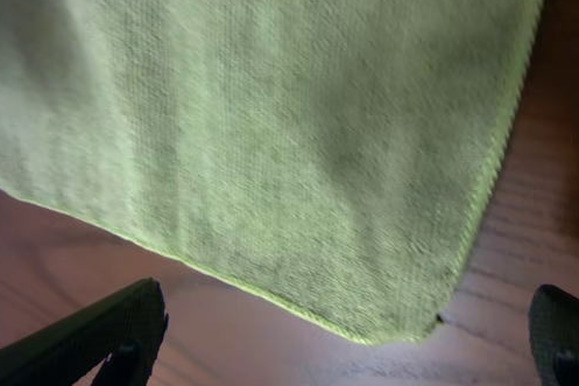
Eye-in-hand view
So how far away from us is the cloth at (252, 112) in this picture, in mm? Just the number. 142
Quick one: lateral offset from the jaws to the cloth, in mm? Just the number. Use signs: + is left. 35
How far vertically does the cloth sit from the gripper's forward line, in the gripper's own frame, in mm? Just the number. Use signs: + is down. -33
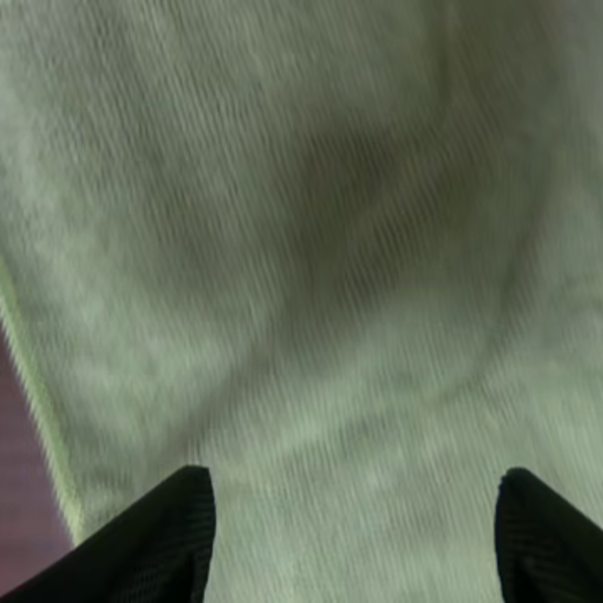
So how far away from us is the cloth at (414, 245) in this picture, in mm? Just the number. 161
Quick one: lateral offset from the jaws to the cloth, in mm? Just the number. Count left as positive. -20
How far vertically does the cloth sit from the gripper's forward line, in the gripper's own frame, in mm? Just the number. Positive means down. -16
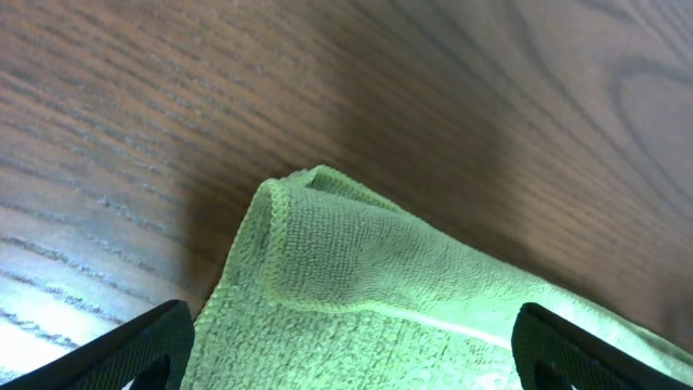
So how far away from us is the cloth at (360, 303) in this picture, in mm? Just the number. 132
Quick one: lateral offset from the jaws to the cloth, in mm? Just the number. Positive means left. -5
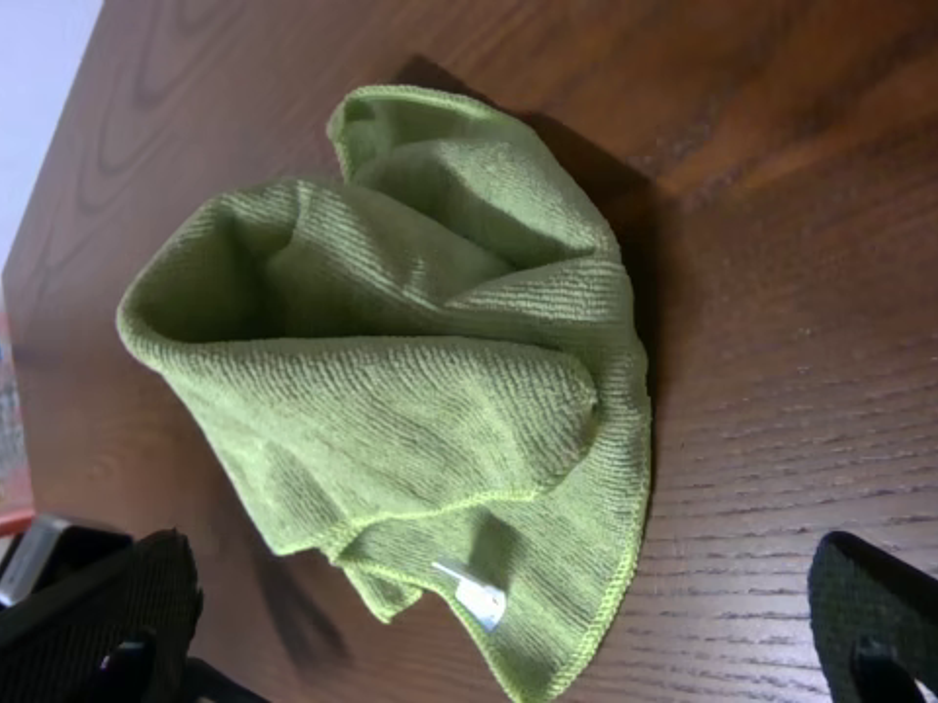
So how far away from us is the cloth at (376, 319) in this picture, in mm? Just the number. 177
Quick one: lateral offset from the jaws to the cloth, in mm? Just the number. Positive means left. 33
